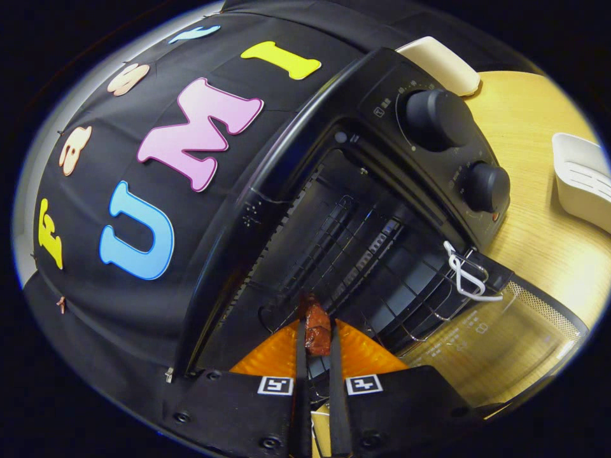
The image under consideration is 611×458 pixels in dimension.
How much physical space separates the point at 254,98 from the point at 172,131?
0.28m

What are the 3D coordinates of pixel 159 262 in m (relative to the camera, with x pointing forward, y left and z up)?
(0.562, 0.488, -0.120)

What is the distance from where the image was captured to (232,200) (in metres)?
0.59

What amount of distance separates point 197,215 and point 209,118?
347 millimetres

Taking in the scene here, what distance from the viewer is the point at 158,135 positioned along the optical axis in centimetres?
47.1

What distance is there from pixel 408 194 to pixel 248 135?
580 mm

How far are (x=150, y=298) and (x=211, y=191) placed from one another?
0.49 meters

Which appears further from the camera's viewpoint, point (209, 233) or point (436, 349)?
point (209, 233)

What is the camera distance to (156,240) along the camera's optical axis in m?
0.55

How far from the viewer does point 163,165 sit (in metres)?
0.51

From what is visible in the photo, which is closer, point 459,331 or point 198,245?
point 459,331

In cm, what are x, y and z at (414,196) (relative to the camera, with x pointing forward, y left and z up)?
(10.2, -5.9, 2.1)

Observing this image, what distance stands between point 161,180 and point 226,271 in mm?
622

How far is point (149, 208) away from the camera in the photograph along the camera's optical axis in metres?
0.53

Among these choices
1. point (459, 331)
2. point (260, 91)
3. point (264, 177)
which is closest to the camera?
point (264, 177)

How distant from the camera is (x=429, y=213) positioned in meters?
0.11

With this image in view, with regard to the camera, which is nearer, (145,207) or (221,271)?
(221,271)

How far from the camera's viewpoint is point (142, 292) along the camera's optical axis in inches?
21.43

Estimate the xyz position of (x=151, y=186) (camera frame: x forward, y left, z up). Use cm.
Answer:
(51.3, 48.8, 16.1)

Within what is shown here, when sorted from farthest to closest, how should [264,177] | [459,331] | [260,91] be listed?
[260,91]
[459,331]
[264,177]

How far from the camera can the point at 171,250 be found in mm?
569

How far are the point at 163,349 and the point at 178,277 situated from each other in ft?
1.34

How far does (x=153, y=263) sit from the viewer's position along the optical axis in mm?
556
